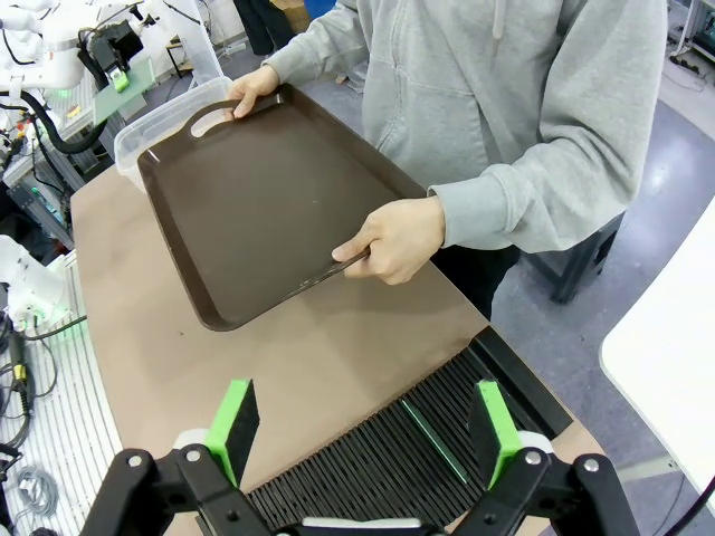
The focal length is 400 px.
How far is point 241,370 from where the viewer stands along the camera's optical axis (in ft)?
1.93

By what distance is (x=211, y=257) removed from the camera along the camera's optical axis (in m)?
0.48

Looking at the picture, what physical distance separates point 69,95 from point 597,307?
109.14 inches

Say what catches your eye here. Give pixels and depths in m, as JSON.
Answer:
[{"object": "ribbed black rack", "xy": [392, 457], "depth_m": 0.479}]

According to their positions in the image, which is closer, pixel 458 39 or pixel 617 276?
pixel 458 39

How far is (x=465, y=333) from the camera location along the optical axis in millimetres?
575

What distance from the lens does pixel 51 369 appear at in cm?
78.3

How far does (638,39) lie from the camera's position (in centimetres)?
27.0

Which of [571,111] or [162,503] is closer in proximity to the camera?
[162,503]

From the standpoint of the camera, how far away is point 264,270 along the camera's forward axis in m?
0.47

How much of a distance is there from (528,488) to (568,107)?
0.42 meters

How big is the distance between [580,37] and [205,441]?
45.3 cm

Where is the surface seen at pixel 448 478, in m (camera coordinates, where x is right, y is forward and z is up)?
(0.114, 0.455, -0.250)

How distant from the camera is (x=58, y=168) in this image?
1510 mm

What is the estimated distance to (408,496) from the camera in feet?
1.48

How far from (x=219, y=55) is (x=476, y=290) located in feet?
10.60

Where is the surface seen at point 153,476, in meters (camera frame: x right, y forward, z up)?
(-0.055, 0.089, -0.052)

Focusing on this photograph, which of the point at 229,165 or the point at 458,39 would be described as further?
the point at 229,165
